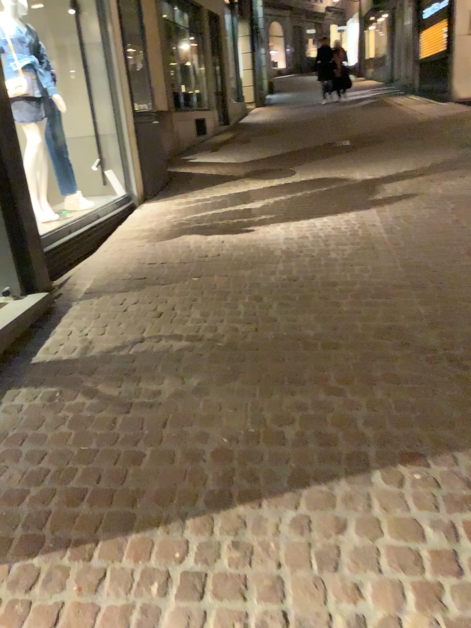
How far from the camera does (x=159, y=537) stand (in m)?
1.65

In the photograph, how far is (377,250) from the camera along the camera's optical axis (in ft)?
13.0

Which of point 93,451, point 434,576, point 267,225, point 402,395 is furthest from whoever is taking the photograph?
point 267,225

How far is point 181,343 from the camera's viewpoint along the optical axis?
285cm

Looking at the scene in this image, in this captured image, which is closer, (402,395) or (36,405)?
(402,395)

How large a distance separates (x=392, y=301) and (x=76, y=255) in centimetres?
266

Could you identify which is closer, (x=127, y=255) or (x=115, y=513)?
(x=115, y=513)

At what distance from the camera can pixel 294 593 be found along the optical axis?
4.71 ft

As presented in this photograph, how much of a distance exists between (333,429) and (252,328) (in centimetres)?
99

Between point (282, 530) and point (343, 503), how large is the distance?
0.75 feet

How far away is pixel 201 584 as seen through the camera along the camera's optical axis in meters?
1.49

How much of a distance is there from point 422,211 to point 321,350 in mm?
2677

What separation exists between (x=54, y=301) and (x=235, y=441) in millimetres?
2038

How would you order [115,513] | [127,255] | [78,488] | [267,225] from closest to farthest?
[115,513], [78,488], [127,255], [267,225]

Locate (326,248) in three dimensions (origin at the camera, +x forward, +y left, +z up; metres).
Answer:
(4.15, -0.73, 0.47)

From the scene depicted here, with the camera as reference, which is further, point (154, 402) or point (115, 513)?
point (154, 402)

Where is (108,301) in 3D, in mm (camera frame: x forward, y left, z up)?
(3490, 846, 36)

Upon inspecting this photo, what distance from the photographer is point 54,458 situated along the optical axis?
2.05 m

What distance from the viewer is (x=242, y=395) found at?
7.69 feet

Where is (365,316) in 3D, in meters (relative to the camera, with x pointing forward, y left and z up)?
(2.96, -0.74, -0.05)

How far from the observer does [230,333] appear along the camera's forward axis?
9.54 ft

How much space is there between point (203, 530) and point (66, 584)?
43 cm

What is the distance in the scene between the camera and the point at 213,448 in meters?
2.02
